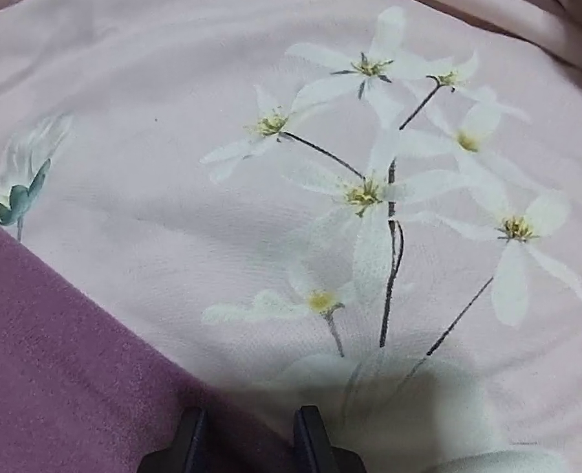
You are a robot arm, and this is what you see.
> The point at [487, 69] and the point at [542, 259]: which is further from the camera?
The point at [487, 69]
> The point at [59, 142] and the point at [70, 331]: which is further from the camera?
The point at [59, 142]
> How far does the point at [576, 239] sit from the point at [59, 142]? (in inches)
8.4 inches
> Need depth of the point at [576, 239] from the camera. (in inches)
4.4 inches
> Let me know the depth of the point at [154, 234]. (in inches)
5.2 inches
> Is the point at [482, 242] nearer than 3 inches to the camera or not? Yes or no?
No
